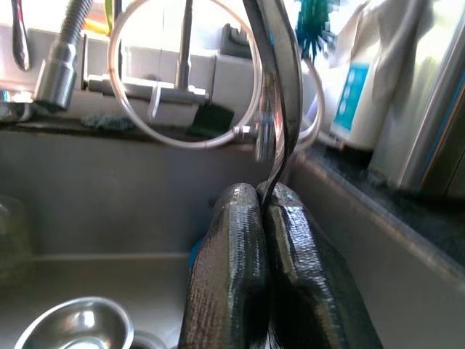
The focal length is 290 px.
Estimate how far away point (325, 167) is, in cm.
43.6
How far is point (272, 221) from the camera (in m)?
0.070
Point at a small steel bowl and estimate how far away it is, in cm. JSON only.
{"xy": [73, 327], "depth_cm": 37.1}
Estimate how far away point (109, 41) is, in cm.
42.2
